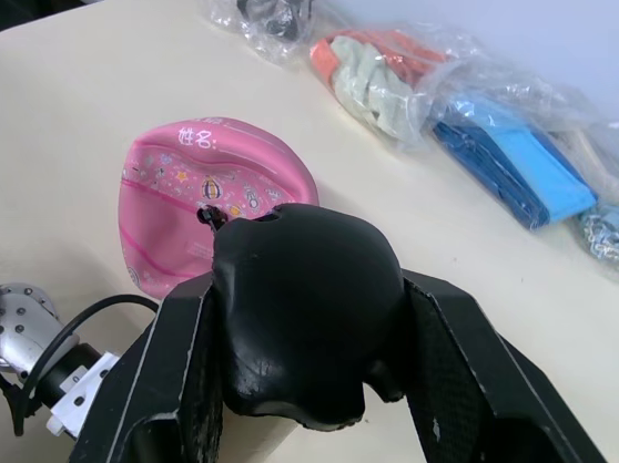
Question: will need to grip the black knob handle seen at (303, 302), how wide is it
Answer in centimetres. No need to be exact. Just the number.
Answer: 3

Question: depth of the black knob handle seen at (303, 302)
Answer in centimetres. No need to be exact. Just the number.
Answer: 8

